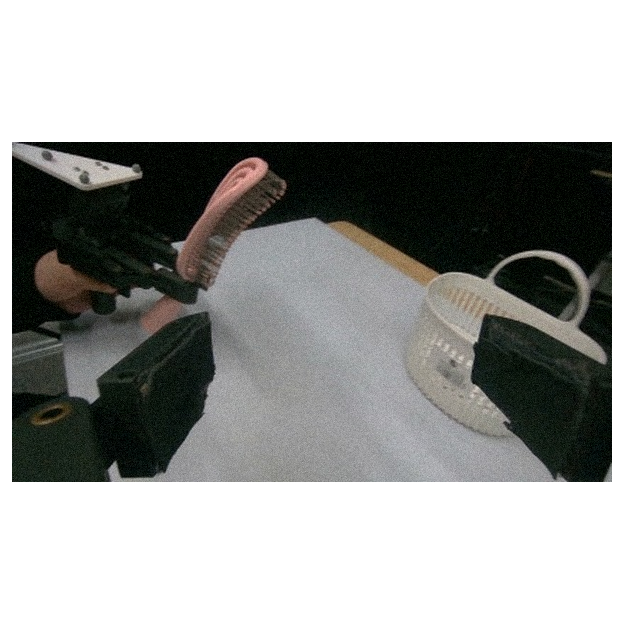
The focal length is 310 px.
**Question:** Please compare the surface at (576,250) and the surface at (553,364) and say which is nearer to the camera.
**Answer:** surface at (553,364)

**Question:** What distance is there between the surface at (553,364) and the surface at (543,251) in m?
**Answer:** 0.296

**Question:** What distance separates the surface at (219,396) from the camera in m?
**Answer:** 0.315

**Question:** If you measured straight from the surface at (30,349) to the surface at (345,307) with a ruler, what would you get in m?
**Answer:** 1.262

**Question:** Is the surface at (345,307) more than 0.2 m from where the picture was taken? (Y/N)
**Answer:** Y

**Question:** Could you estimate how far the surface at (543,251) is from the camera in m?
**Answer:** 0.296

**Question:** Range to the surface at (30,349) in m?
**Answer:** 1.111

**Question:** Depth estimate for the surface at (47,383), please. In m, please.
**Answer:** 1.037

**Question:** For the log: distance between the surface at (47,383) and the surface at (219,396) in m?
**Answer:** 1.089

